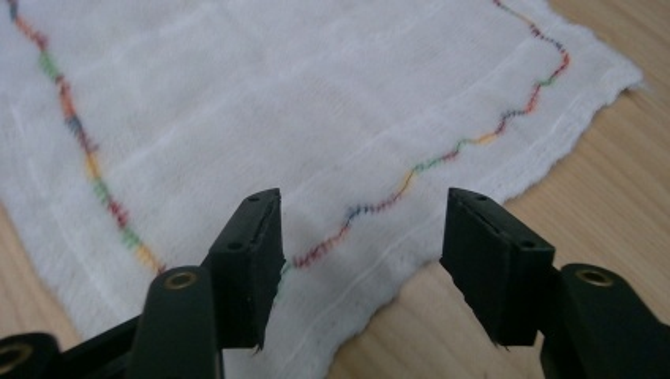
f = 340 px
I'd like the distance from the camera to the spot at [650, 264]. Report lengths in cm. roughly 14.5 cm
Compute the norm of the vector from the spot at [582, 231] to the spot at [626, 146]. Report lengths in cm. roughly 6.0 cm
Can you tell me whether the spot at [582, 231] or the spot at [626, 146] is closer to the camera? the spot at [582, 231]
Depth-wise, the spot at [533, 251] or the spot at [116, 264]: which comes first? the spot at [533, 251]
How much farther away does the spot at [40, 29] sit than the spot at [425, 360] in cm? roughly 3.1 cm
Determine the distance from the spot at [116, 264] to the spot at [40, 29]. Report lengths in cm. roughly 11.4 cm
